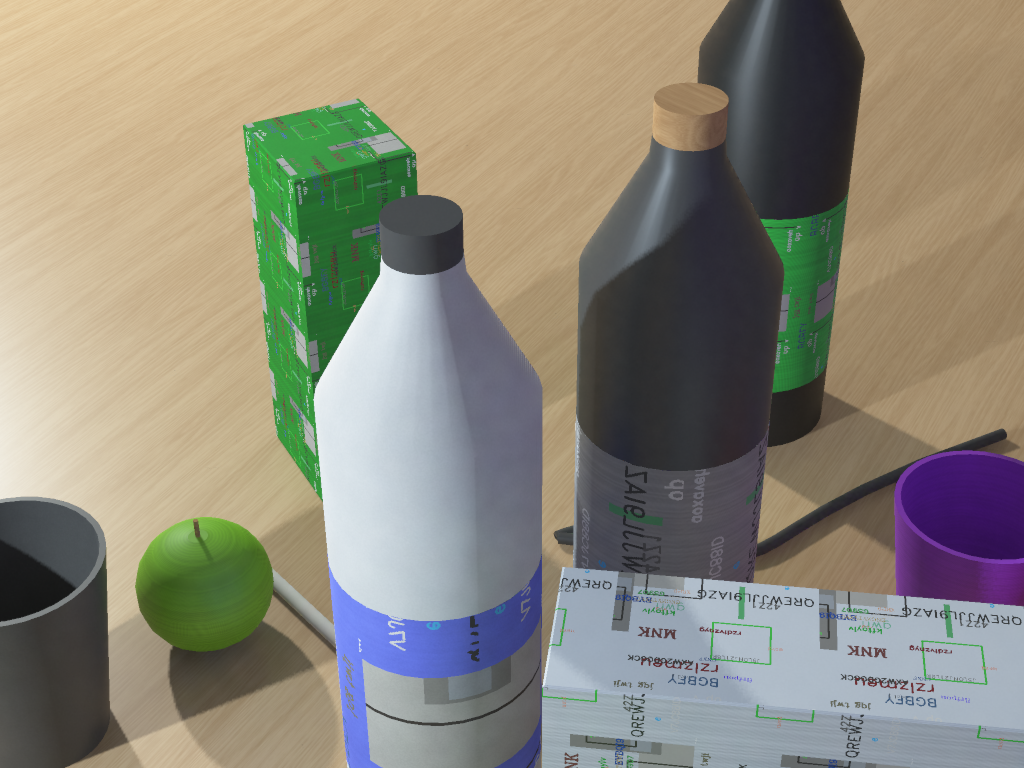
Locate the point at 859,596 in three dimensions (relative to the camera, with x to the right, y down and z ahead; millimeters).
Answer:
(119, 72, 574)

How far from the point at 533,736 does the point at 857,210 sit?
0.624m

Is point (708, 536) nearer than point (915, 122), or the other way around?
point (708, 536)

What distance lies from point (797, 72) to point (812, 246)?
106 mm

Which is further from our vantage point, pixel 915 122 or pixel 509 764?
pixel 915 122

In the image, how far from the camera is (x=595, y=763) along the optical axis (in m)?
0.558

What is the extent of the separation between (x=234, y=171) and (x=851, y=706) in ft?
2.829

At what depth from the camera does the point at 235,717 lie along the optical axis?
825 millimetres

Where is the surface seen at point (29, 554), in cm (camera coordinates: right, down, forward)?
(-23.2, 8.2, 80.8)

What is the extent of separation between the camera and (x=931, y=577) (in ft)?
2.611

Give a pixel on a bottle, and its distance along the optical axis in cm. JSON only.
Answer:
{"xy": [676, 359], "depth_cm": 69.9}

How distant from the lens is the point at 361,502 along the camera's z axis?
2.071 feet

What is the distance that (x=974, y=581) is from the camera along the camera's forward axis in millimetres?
782

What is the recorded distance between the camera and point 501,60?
1451 mm

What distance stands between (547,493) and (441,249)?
1.279ft

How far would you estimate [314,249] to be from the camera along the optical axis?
86.7 cm

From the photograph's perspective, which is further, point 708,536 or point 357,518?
point 708,536

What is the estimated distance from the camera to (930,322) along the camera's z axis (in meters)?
1.110
